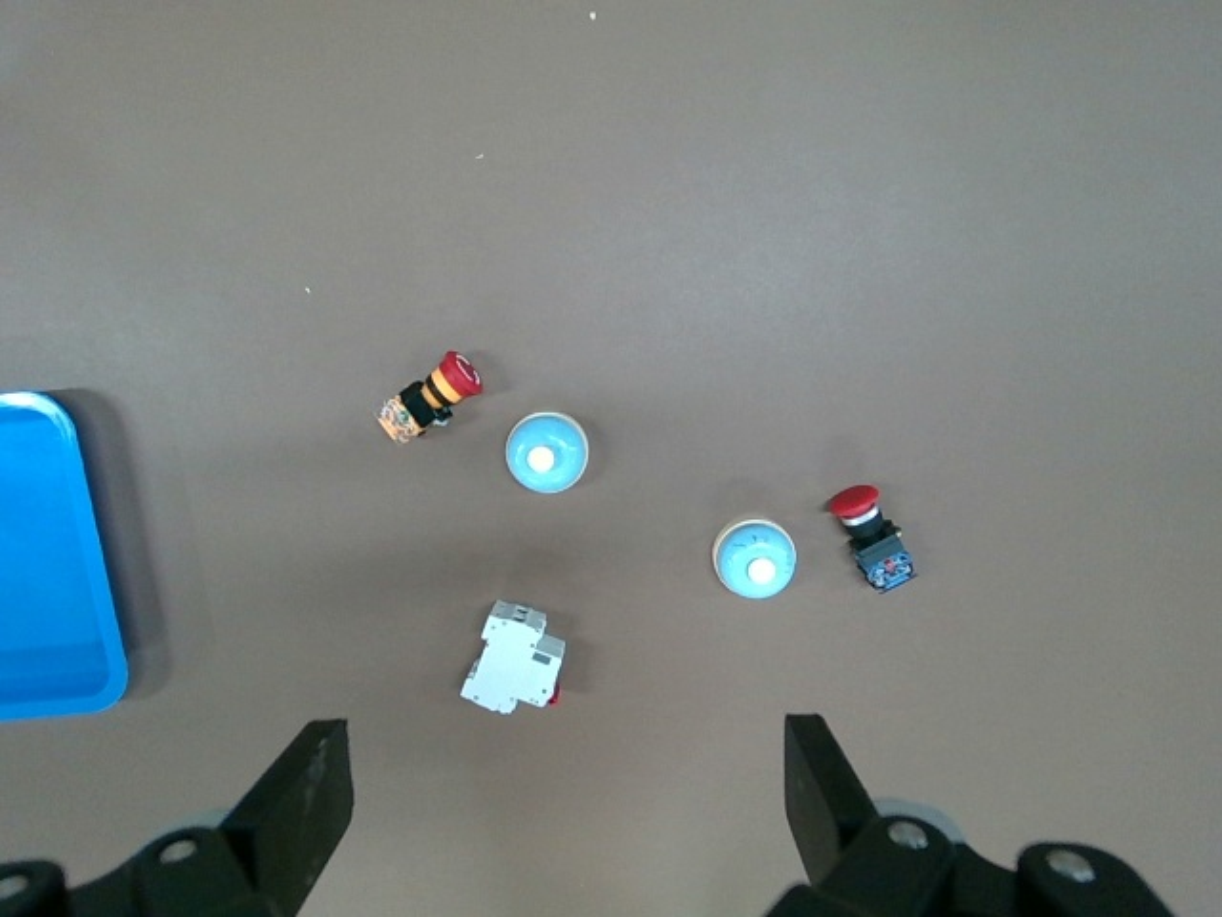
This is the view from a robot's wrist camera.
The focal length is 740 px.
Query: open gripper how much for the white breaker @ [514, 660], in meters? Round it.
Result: 0.06 meters.
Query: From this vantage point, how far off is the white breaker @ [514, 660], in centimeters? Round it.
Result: 58 centimeters.
